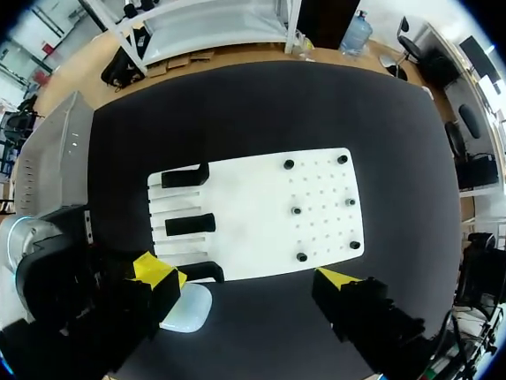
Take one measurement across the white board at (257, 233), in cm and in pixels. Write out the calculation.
Actual span ≈ 15.7 cm
Opposite edges: (248, 157), (263, 276)
Span in the image = √((263 − 248)² + (276 − 157)²) = 120 px
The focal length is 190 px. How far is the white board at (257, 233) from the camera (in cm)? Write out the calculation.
Distance = focal length × actual span / span in the image = 190 × 15.7 / 120 = 24.9 cm
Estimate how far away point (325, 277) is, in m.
0.088
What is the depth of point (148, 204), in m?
0.242
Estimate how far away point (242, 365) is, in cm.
22.6
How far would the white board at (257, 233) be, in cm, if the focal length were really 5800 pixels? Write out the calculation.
Distance = focal length × actual span / span in the image = 5800 × 15.7 / 120 = 758.8 cm
